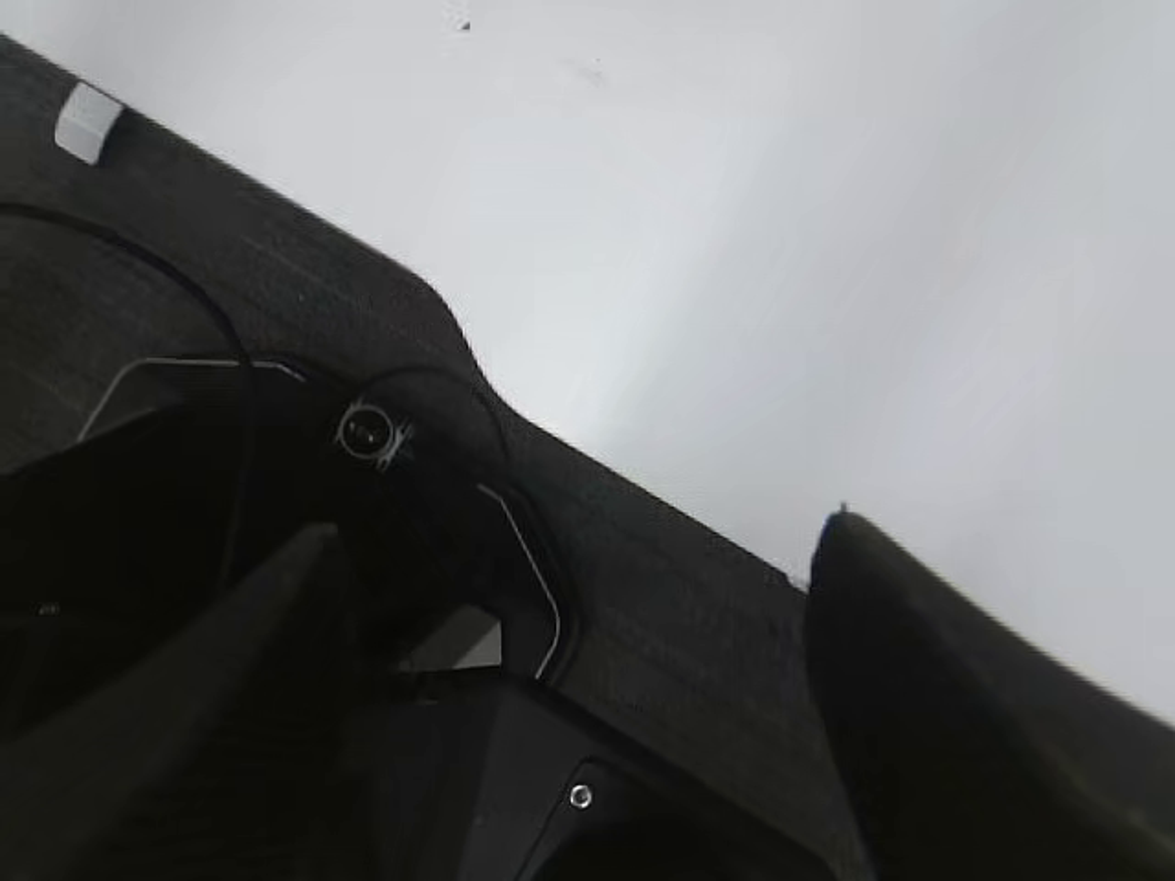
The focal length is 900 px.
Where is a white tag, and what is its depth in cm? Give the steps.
Position in the image: (83, 120)
Edges: (60, 110), (109, 134)
Size in the image = sqrt((109 - 60)^2 + (134 - 110)^2) = 55 px
True size ≈ 6.1 cm
Depth = focal length * true size / size in the image = 900 * 6.1 / 55 = 99.8 cm
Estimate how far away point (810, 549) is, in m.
0.297
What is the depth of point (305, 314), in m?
1.074
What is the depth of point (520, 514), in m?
1.051
